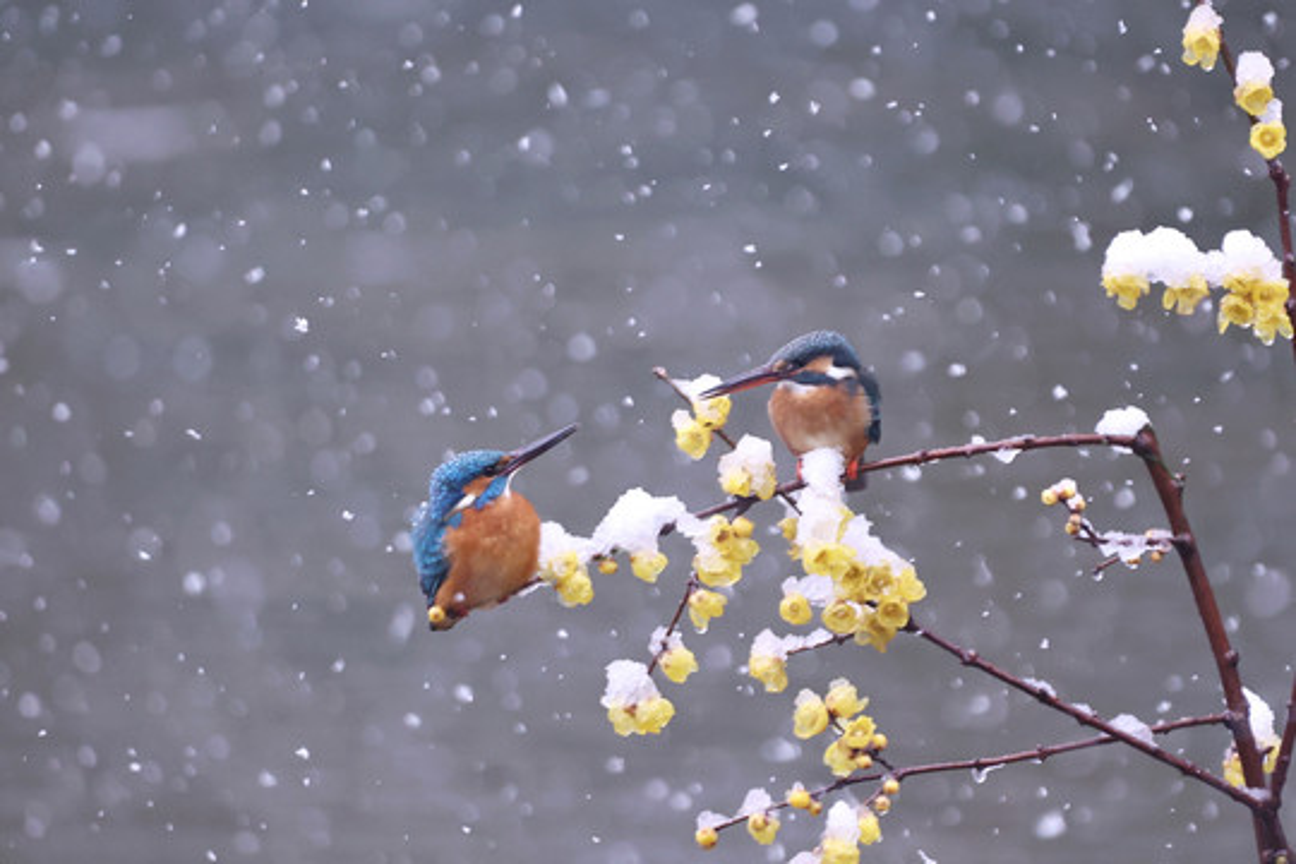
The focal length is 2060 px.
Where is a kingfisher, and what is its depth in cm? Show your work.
Pixel: (476, 531)
Edge pixels: (438, 627), (562, 428)
Apparent size = sqrt((562 - 438)^2 + (627 - 428)^2) = 234 px
Actual size: about 11.7 cm
Depth = focal length * actual size / apparent size = 2060 * 11.7 / 234 = 103.0 cm
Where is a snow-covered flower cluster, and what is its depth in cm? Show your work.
Pixel: (843, 562)
Edge pixels: (802, 457), (879, 649)
Apparent size = sqrt((879 - 802)^2 + (649 - 457)^2) = 207 px
Actual size: about 9.7 cm
Depth = focal length * actual size / apparent size = 2060 * 9.7 / 207 = 96.5 cm
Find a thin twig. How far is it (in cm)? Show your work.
Pixel: (982, 764)
Edge pixels: (714, 826), (1222, 716)
Apparent size = sqrt((1222 - 714)^2 + (826 - 716)^2) = 520 px
Actual size: about 25.7 cm
Depth = focal length * actual size / apparent size = 2060 * 25.7 / 520 = 101.8 cm
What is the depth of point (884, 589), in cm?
97.2
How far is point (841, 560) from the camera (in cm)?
94.4
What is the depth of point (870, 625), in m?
0.989
